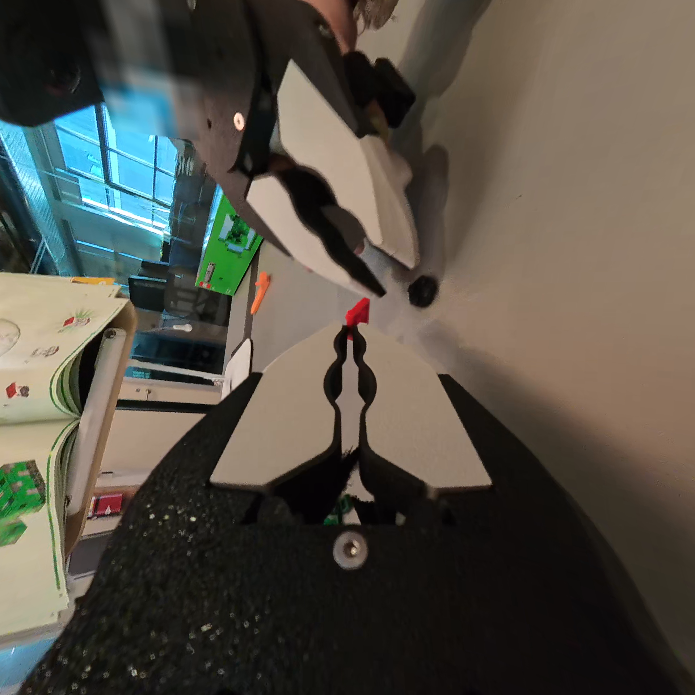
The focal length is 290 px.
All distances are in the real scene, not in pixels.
Question: What distance is there between pixel [650, 86] and pixel [301, 100]?
Answer: 115 mm

Question: What distance is there between pixel [165, 508] and pixel [73, 247]?
Answer: 6405 mm

Question: What distance is there between pixel [348, 75] and pixel [335, 58]?
Answer: 24 mm

